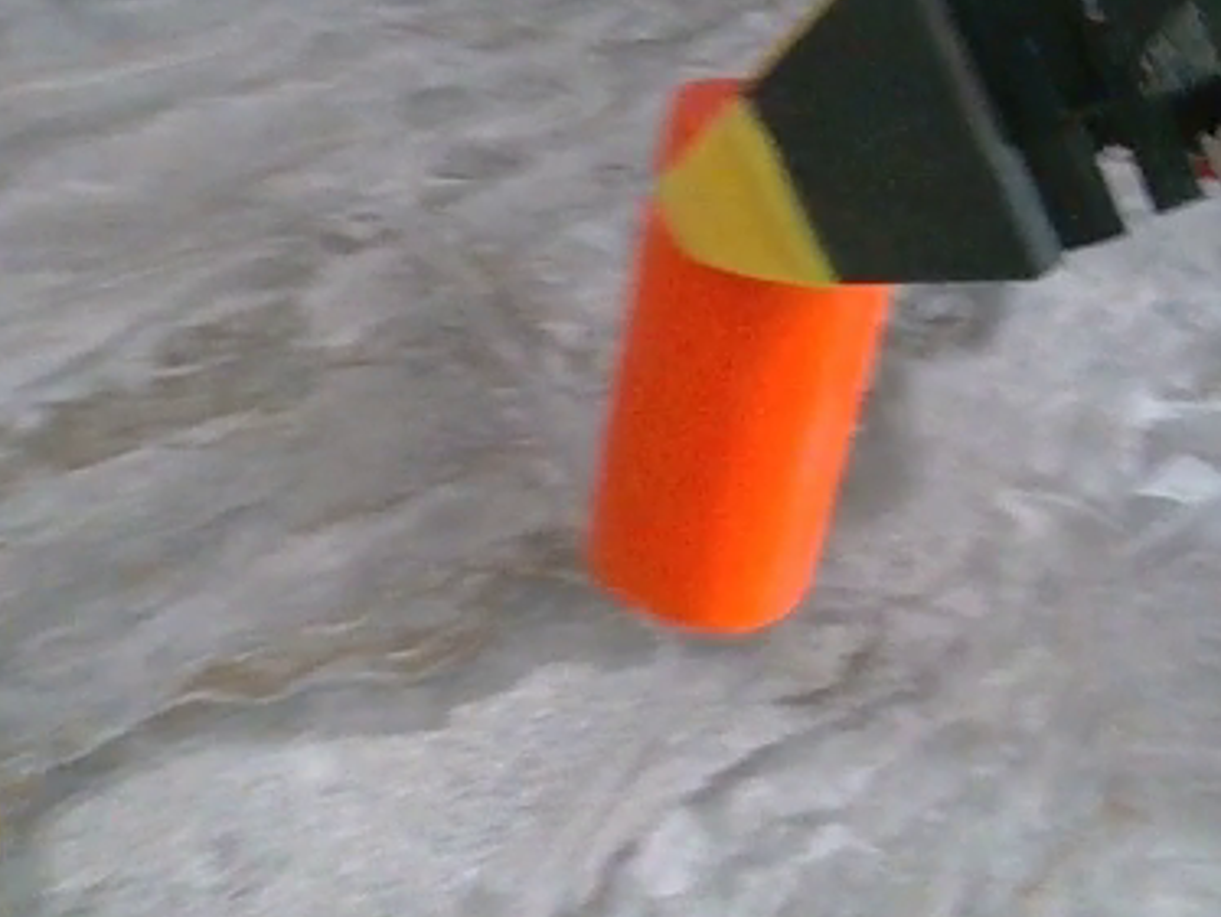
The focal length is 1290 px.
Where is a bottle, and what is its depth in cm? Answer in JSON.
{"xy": [729, 425], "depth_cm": 25.5}
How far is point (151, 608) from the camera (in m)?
0.342
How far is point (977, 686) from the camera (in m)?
0.372
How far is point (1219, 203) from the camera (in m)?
0.560
